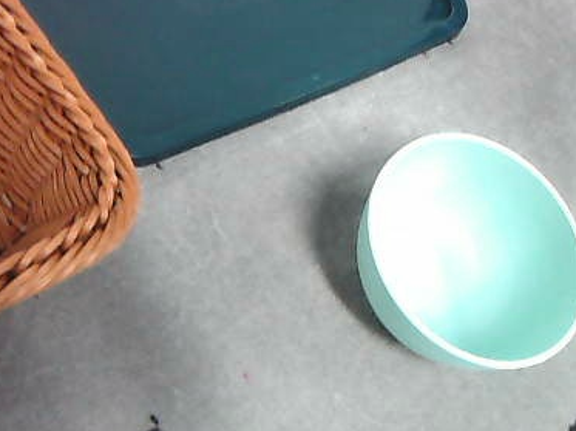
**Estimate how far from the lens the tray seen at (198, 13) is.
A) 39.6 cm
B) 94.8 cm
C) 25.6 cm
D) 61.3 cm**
A)

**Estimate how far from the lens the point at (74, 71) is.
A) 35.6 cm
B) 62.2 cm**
A)

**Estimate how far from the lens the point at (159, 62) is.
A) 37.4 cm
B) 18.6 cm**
A)

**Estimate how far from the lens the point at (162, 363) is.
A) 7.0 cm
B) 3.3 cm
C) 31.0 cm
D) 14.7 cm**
C)

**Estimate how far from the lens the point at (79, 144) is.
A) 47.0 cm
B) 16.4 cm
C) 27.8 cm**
C)

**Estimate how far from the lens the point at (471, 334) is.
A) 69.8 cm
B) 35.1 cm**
B)

